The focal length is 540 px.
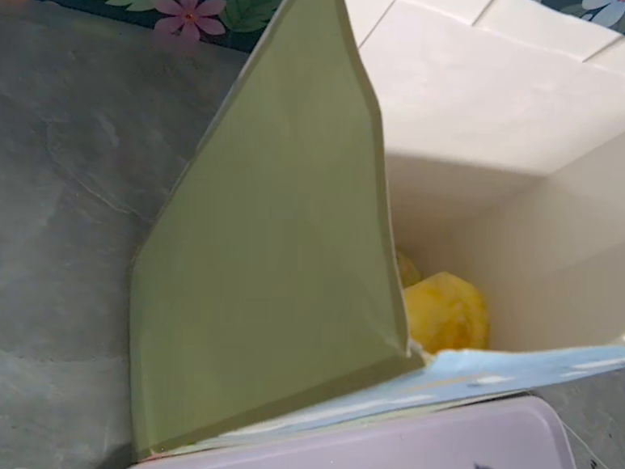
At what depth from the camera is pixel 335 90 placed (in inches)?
5.23

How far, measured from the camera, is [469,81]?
0.215 metres

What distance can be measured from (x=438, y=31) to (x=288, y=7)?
56mm

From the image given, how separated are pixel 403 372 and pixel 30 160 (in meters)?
0.319

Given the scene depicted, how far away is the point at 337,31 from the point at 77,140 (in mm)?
290

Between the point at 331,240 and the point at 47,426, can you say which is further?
the point at 47,426

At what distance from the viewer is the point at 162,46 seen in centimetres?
43.3

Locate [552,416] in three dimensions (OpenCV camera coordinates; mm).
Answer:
(211, 146, 473)

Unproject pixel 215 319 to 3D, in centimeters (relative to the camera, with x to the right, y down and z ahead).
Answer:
(-3.5, 2.8, 20.7)

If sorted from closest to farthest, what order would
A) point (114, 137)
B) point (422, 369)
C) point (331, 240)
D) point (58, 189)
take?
point (422, 369), point (331, 240), point (58, 189), point (114, 137)

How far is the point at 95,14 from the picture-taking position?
1.409ft

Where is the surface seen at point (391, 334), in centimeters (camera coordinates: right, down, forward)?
(1.6, 1.9, 11.1)

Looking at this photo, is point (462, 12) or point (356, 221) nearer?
point (356, 221)

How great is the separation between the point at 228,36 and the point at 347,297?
0.398 metres

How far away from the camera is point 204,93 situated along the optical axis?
1.421 ft

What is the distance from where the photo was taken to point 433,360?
0.108m

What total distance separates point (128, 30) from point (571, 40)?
349mm

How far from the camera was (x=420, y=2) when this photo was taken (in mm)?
171

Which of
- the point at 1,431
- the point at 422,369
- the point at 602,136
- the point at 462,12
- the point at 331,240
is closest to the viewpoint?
the point at 422,369

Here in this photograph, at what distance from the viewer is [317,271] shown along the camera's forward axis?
5.47 inches

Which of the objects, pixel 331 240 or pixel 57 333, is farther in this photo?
pixel 57 333

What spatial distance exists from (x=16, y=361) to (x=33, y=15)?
0.231 metres

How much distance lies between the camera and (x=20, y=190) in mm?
345
